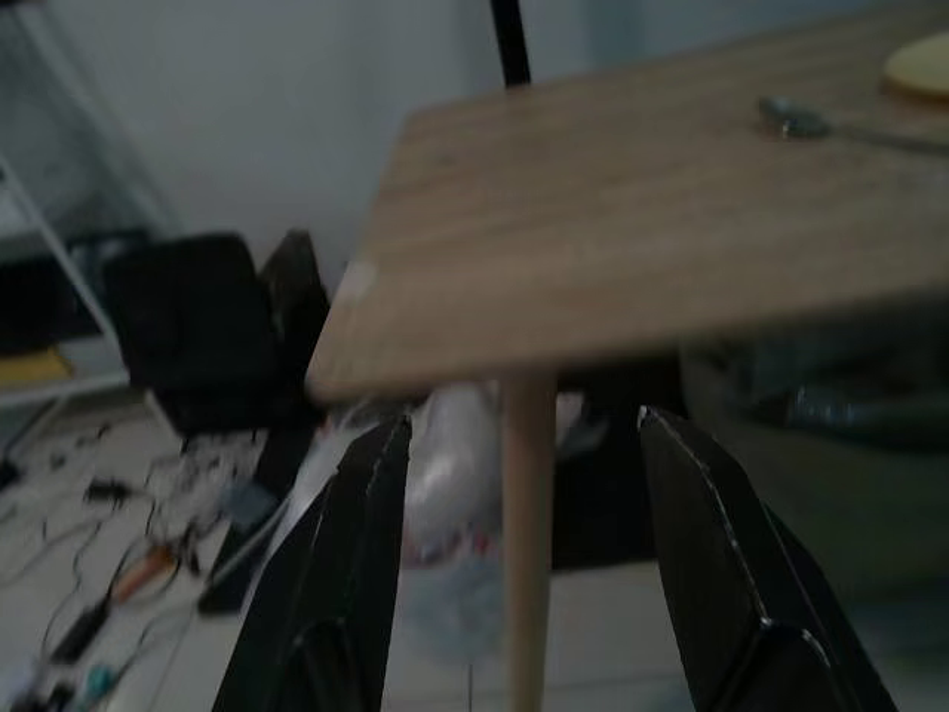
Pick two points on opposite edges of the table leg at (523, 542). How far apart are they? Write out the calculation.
Actual size ~ 4.2 cm
Edge pixels: (504, 542), (550, 542)
Size in the image = 550 - 504 = 46 px
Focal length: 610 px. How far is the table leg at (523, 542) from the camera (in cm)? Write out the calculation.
Distance = focal length * actual size / size in the image = 610 * 4.2 / 46 = 55.7 cm
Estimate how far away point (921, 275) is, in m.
0.295
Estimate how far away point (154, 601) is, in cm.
106.0
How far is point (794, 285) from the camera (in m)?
0.313
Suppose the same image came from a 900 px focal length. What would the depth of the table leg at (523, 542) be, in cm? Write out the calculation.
Distance = focal length * actual size / size in the image = 900 * 4.2 / 46 = 82.2 cm
